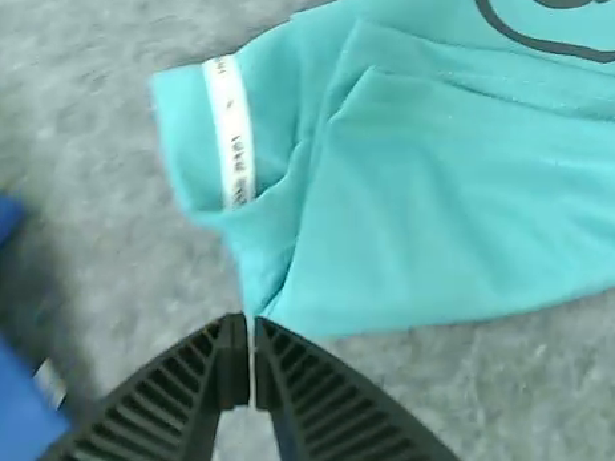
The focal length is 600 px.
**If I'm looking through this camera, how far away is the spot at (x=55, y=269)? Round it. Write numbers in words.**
twenty-two centimetres

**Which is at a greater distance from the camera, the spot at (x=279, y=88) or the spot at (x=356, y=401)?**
the spot at (x=279, y=88)

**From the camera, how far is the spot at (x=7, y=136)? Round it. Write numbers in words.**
twenty-two centimetres

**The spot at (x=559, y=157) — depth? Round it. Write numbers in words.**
twenty-one centimetres

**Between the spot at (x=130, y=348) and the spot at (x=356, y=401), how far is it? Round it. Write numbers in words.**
fourteen centimetres

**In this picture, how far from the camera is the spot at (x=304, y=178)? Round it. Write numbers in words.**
twenty centimetres

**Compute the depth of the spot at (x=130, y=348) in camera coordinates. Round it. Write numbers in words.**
twenty-two centimetres

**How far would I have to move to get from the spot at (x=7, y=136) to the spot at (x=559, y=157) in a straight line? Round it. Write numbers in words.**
twenty centimetres

